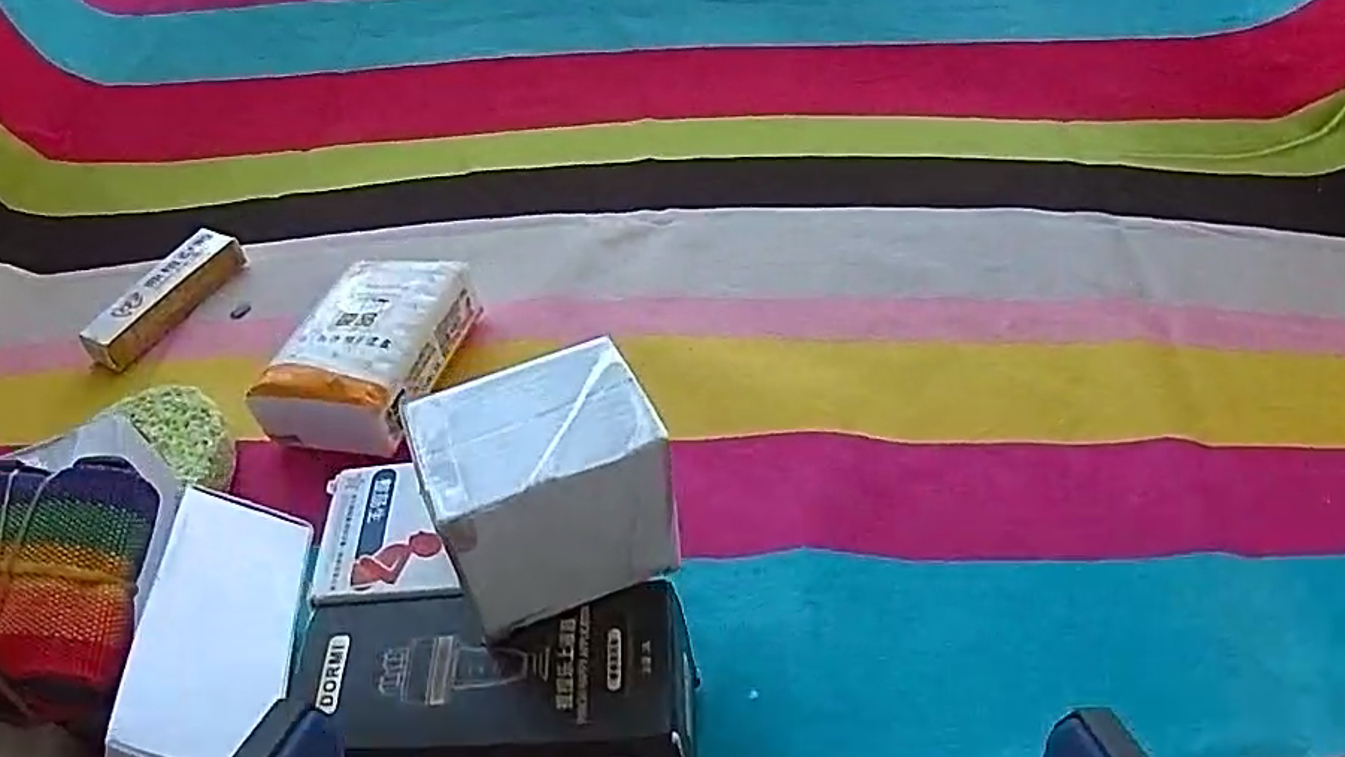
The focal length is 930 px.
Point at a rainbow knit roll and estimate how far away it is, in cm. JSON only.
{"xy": [27, 571], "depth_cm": 16.4}
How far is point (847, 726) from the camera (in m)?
0.197
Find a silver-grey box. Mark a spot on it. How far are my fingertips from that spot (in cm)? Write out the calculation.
Where the fingertips would meet: pixel (695, 708), depth ~ 12.9 cm
Silver-grey box: pixel (550, 488), depth ~ 15.7 cm
Ahead = object depth - fingertip depth = 15.7 - 12.9 = 2.8 cm
Right of the fingertips ~ -2.5 cm
Down from the fingertips ~ -3.0 cm
Total distance = sqrt(ahead**2 + right**2 + down**2) = sqrt(2.8**2 + (-2.5)**2 + (-3.0)**2) = 4.8 cm
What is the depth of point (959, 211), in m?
0.337
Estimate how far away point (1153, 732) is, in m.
0.186
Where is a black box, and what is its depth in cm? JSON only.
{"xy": [527, 720], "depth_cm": 16.7}
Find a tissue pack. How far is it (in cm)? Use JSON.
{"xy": [370, 354], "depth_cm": 26.7}
